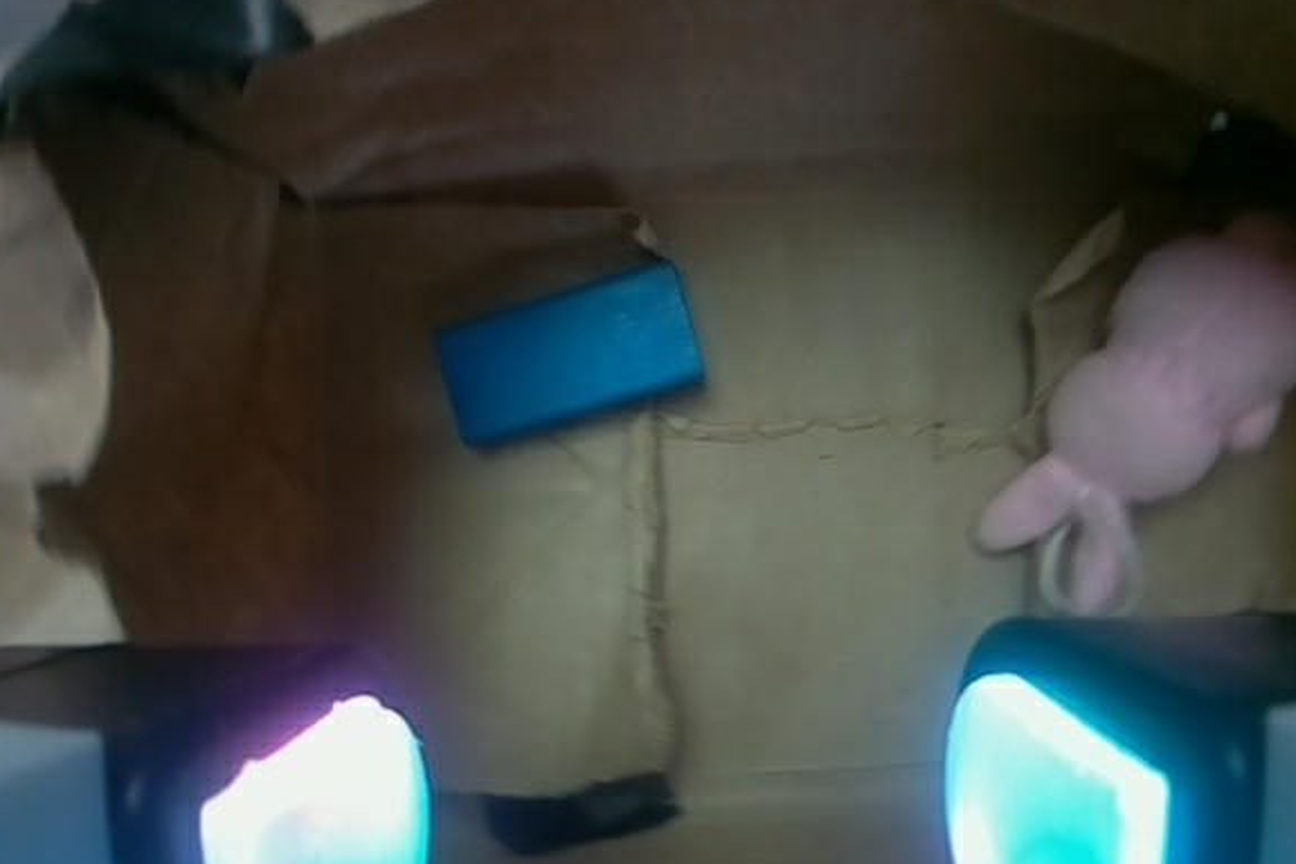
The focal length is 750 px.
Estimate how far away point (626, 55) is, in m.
0.175
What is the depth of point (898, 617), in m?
0.208
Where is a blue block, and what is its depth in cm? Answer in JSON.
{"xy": [574, 349], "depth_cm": 20.5}
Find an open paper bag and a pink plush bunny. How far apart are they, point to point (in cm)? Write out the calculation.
Open paper bag: at (716, 14), depth ~ 16.5 cm
Pink plush bunny: at (1175, 397), depth ~ 16.7 cm
Difference across the image ~ 13.8 cm
Depth difference = 16.7 - 16.5 = 0.2 cm
Straight-line distance = sqrt(difference across the image**2 + depth difference**2) = sqrt(13.8**2 + 0.2**2) = 13.8 cm
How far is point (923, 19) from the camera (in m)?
0.171
